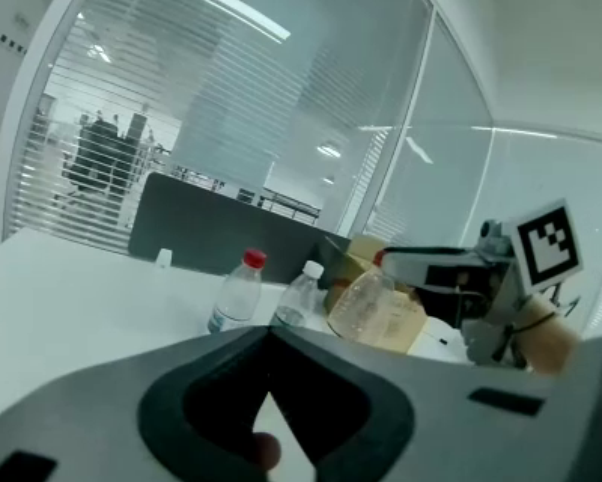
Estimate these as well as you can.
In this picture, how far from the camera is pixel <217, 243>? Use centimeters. 64 cm
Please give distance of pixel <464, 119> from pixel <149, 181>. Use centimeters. 183 cm
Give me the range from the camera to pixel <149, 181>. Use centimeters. 47 cm
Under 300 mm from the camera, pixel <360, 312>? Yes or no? yes
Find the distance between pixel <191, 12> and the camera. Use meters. 0.39 m
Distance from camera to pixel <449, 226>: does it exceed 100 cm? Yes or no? yes
